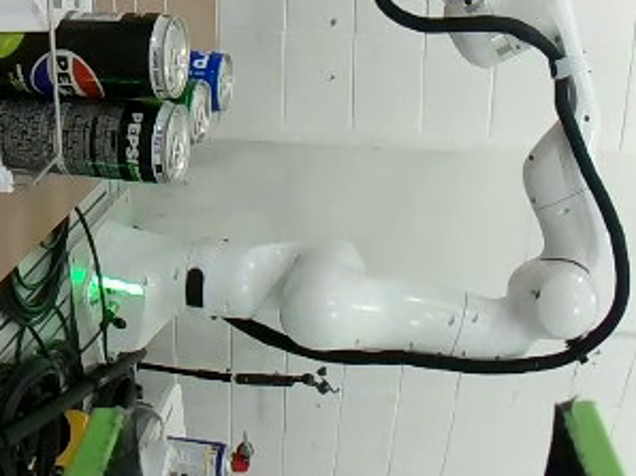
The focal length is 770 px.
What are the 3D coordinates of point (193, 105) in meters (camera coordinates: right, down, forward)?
(-0.090, -0.095, 0.547)

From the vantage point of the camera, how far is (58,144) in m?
0.481

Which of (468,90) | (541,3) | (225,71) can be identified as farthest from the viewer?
(468,90)

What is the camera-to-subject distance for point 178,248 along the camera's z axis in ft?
3.549

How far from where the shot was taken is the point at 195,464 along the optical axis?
4.247ft

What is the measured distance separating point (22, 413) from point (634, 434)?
78.65 inches

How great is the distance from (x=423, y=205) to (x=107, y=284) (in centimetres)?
113.5

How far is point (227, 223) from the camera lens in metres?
2.116

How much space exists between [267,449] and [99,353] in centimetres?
144.2

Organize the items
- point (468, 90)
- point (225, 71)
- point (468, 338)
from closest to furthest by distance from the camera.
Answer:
1. point (225, 71)
2. point (468, 338)
3. point (468, 90)

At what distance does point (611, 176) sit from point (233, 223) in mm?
1038

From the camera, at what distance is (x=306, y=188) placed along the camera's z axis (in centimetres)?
205.7

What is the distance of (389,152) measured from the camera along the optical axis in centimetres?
199.1

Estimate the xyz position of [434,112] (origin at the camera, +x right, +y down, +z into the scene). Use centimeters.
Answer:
(30.7, -32.4, 198.4)

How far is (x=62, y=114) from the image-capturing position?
0.480 m

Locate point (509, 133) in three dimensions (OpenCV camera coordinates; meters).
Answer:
(0.505, -0.267, 1.978)

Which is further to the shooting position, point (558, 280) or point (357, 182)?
point (357, 182)

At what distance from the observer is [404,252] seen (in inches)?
81.58

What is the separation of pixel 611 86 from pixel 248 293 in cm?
127.4

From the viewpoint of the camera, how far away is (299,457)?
2456 mm

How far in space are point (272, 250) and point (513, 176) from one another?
1063 mm

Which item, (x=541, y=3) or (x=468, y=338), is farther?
(x=468, y=338)
